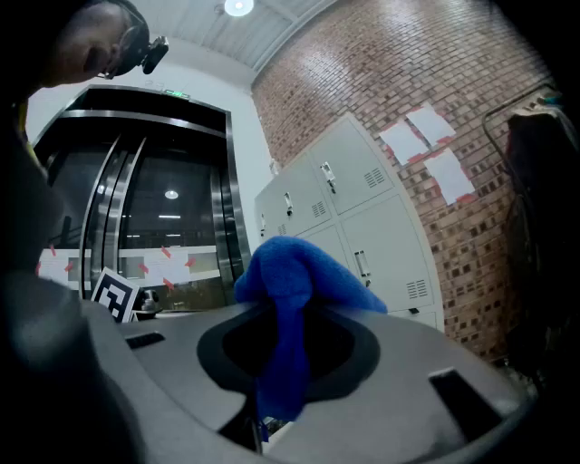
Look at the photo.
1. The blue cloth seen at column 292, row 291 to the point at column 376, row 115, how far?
50.3 in.
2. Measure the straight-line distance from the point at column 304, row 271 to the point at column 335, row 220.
21.2 in.
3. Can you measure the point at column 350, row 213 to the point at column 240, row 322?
22.4 in.
